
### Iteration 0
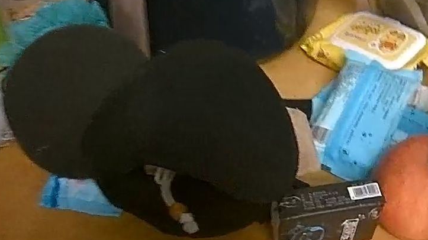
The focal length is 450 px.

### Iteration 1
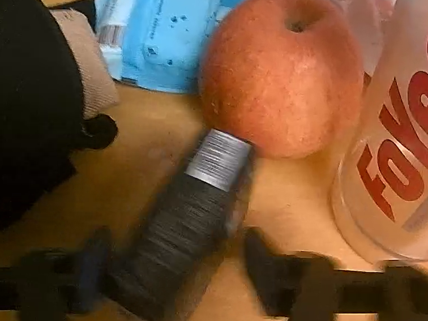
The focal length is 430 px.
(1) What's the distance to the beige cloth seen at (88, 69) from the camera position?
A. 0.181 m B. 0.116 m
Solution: A
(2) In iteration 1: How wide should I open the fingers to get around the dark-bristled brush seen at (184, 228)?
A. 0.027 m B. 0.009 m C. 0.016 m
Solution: A
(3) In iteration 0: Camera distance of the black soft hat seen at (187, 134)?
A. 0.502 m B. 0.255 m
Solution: B
